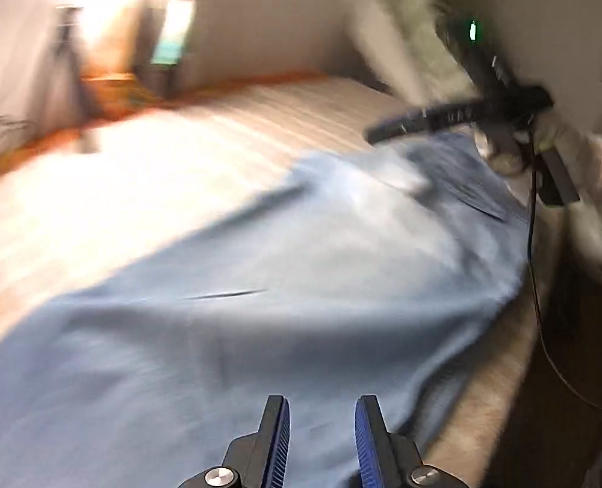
Which would the camera see as farther away: point [601, 266] or the bed near [480, 423]?
Point [601, 266].
Which would the camera see as farther away: point [66, 422] or the pants near [221, 332]?
The pants near [221, 332].
Which would the camera see as farther away: point [499, 41] or point [380, 238]?
Point [499, 41].
Which would the camera see as farther away: point [129, 337] or point [289, 293]?
Point [289, 293].
What distance is point [345, 309] from the camera at in centimeters?
25 cm.
Calculate the distance from point [66, 422] to point [345, 309]. Answer in centimeters.
19 cm.
